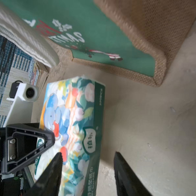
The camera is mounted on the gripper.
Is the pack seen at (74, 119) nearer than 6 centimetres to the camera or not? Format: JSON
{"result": false}

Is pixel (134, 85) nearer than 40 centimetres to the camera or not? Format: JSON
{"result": true}

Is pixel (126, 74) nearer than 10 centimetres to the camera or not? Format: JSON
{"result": false}

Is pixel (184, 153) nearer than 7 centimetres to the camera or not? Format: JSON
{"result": false}

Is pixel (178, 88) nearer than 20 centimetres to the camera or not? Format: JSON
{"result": true}

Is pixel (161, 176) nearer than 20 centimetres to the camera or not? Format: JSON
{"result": true}

